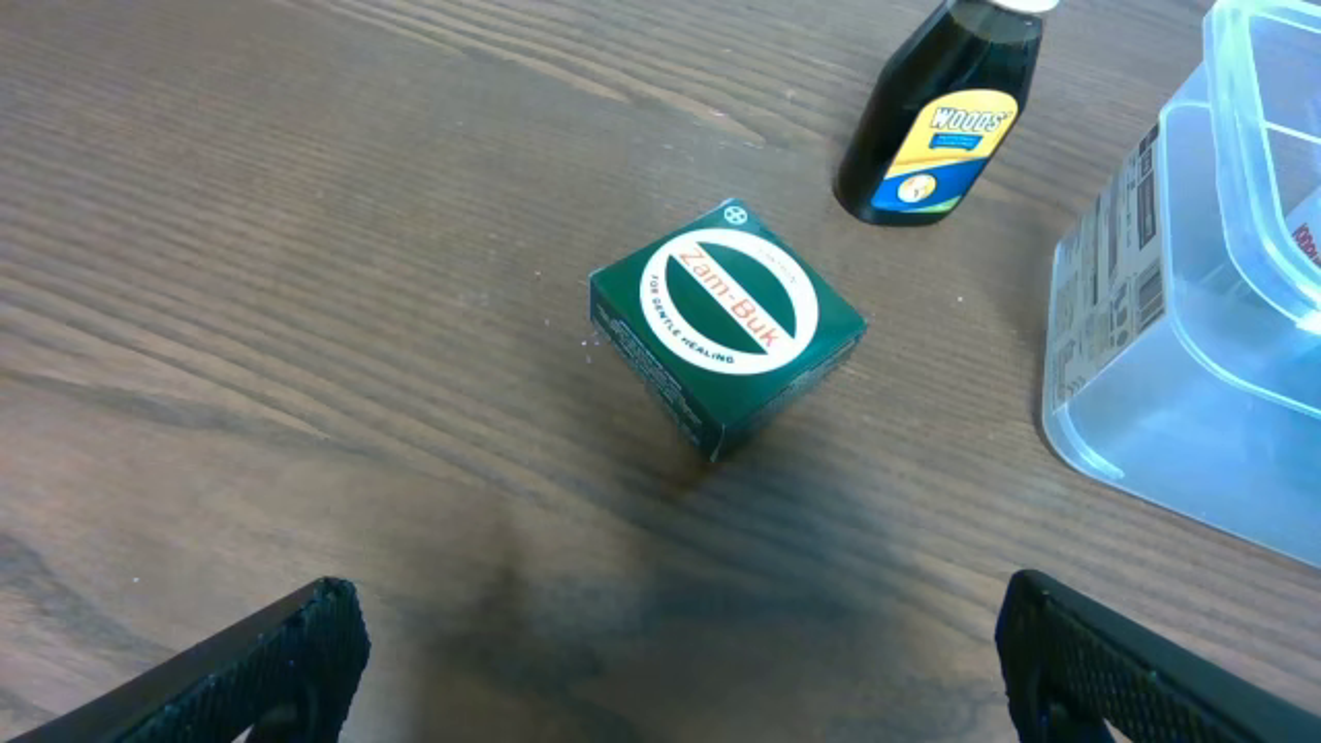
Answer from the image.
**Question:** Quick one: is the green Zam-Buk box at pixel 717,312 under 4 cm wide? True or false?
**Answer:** false

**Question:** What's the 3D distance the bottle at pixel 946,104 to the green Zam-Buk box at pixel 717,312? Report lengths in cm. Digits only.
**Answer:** 10.6

